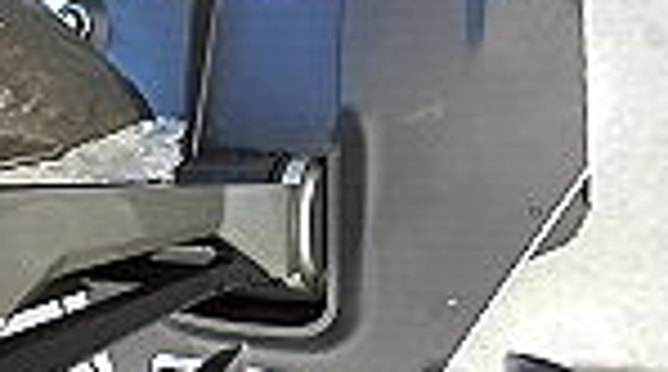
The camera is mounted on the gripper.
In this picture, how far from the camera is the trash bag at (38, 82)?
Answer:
About 23.6 cm.
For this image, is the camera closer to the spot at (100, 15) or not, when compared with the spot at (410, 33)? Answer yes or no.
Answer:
no
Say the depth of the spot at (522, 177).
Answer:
36.8 cm, roughly.
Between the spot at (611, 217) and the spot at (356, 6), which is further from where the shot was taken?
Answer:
The spot at (611, 217) is deeper.
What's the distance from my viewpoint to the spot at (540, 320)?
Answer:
It's 62.4 cm away.
